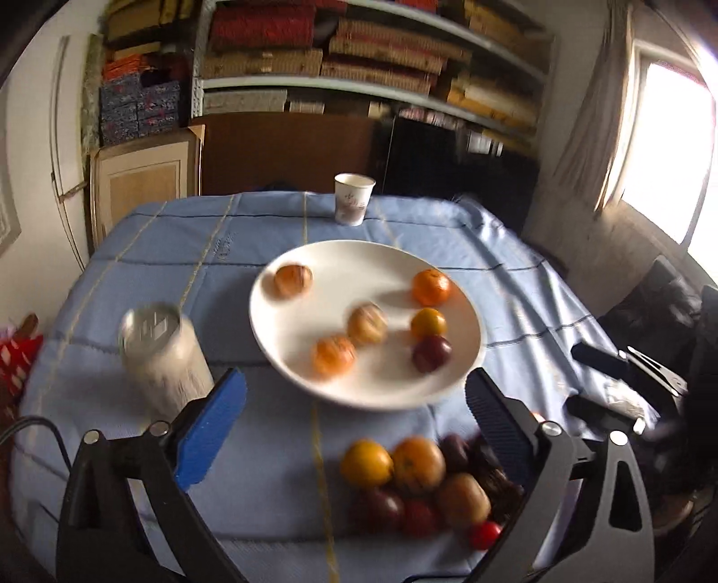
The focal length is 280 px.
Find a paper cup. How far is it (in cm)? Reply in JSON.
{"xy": [352, 189], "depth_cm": 45.3}
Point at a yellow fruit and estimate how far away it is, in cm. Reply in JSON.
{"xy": [367, 464], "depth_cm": 16.6}
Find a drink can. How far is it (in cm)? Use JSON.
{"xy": [160, 351], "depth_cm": 14.5}
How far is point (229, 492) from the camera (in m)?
0.154
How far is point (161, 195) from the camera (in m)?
0.973
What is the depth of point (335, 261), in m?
0.374
